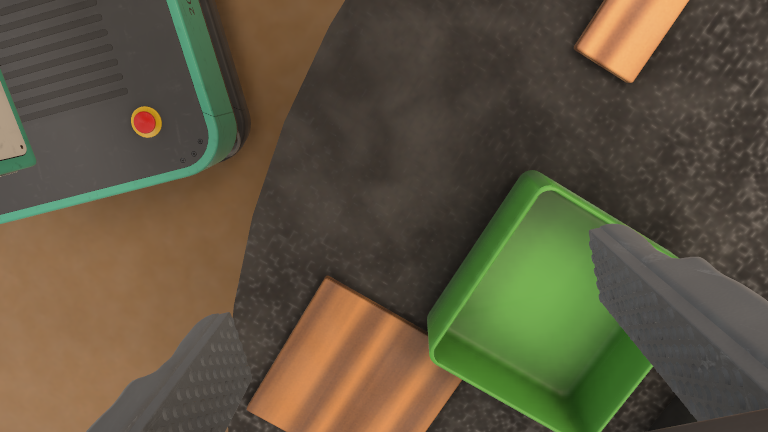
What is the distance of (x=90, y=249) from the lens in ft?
4.076

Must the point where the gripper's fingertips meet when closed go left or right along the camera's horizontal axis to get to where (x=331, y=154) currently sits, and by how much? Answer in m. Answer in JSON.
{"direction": "left", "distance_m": 0.046}

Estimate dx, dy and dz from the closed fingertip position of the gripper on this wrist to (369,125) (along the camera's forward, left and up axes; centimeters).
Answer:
(23.4, 1.9, 9.1)

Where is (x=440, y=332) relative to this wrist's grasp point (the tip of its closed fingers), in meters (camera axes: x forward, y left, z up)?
(0.206, -0.028, -0.048)

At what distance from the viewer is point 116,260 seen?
1.246 m

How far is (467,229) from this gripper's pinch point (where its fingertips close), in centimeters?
25.5

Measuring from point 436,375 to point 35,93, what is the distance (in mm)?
796

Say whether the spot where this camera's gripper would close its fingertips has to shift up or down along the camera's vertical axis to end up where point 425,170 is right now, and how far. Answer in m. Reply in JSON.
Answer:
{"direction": "up", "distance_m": 0.060}

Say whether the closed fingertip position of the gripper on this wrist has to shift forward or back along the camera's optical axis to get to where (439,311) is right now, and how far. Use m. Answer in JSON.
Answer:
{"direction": "forward", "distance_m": 0.236}

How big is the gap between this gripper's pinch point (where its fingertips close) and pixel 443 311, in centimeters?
23.2

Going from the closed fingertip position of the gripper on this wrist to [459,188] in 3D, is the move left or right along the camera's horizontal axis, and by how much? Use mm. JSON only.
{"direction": "right", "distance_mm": 45}

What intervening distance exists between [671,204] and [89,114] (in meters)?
0.835

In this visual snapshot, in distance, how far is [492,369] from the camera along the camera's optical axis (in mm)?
433

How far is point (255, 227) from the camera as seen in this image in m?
0.439

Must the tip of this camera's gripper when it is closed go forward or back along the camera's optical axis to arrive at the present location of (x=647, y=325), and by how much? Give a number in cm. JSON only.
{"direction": "back", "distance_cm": 4.5}

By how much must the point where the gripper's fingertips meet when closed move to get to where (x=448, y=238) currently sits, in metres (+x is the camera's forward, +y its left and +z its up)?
(0.251, -0.038, 0.012)

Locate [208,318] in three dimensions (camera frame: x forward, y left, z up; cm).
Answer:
(18.2, 5.4, -3.1)

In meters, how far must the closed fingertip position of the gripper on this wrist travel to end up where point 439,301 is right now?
0.255

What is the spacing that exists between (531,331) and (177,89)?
680mm

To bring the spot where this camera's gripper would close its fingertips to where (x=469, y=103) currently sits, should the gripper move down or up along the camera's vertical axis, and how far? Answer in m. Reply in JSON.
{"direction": "up", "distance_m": 0.105}
